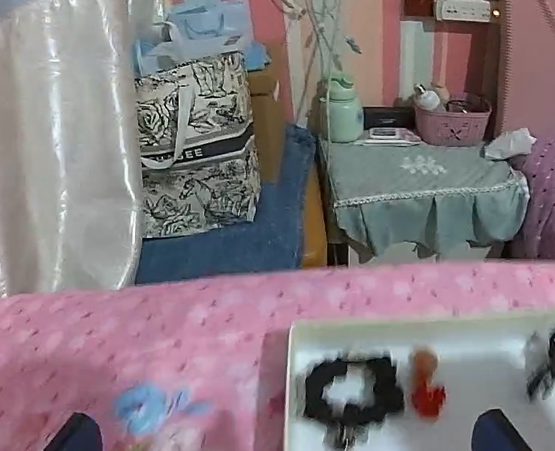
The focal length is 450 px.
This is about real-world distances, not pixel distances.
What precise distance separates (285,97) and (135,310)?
93.1 cm

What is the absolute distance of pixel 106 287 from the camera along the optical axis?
0.636 m

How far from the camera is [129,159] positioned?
2.042ft

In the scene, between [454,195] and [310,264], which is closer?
[310,264]

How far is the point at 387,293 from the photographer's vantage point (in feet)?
1.111

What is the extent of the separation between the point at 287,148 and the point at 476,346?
0.919 metres

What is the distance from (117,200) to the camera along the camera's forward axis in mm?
633

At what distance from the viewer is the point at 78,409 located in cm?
27.9

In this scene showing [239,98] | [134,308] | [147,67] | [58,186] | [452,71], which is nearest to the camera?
[134,308]

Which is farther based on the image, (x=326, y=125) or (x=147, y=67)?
(x=326, y=125)

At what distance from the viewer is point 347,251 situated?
1060 millimetres

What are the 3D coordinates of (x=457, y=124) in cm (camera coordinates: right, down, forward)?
(45.2, -26.7, 107.5)

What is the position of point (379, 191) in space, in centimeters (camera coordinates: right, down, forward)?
(21.9, -7.7, 97.1)

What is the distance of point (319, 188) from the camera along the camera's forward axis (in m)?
1.079

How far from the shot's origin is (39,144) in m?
0.518

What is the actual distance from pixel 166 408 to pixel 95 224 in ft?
1.375

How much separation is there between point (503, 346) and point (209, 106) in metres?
0.615

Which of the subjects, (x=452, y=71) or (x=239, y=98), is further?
(x=452, y=71)

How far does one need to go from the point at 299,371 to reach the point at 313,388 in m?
0.018

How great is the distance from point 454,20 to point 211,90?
0.657 m

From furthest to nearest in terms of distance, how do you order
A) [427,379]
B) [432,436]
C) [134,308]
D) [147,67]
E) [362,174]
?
[362,174] → [147,67] → [134,308] → [427,379] → [432,436]

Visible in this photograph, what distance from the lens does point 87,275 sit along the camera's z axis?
636 mm

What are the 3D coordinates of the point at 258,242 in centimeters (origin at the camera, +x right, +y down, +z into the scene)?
(-3.4, 3.1, 83.8)
